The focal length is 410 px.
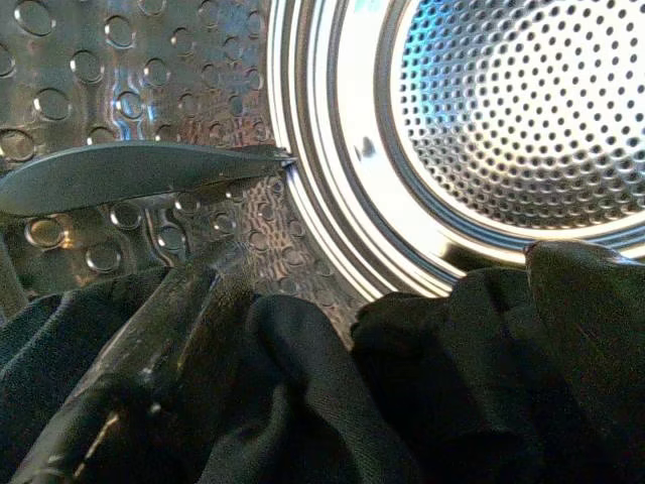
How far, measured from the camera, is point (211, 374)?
69 millimetres

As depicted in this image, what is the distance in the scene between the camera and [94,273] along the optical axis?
0.283 metres

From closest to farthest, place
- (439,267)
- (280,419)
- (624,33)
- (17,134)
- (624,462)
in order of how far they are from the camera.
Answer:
(624,462)
(280,419)
(17,134)
(624,33)
(439,267)

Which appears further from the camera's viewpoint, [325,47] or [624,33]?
[325,47]

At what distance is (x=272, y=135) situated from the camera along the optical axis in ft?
1.596

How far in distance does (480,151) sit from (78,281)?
0.405 m

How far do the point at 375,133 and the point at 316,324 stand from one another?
39.4 centimetres

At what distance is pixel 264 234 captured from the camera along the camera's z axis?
455mm

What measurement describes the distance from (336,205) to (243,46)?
202 millimetres

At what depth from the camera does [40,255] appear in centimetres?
25.9

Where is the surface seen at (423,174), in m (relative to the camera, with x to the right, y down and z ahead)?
(0.120, -0.074, 0.487)

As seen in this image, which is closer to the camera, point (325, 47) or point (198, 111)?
point (198, 111)

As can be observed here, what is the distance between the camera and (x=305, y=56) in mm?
474

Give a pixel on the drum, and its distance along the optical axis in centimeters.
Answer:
[523,100], 41.7 centimeters

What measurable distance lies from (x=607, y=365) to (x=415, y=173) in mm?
435

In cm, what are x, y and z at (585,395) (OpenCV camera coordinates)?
(5.0, 3.1, 7.8)

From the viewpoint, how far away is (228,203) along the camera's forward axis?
414 mm

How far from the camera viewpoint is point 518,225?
0.442 m
